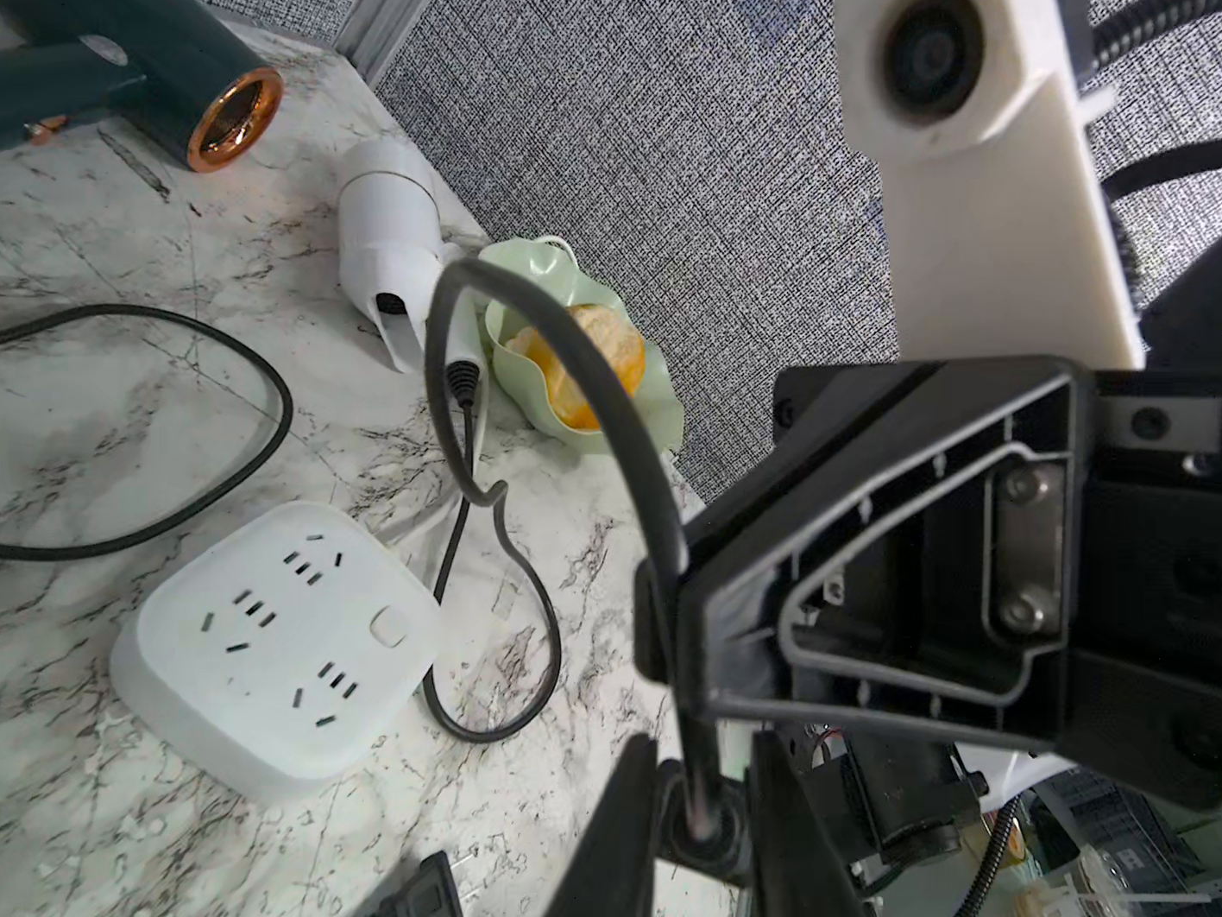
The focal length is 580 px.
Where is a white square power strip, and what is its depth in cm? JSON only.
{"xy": [275, 651], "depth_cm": 22.2}
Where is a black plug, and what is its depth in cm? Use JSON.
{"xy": [431, 896], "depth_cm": 23.3}
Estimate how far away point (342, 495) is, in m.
0.311
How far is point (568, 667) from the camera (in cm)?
36.8
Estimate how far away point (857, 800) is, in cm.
39.7
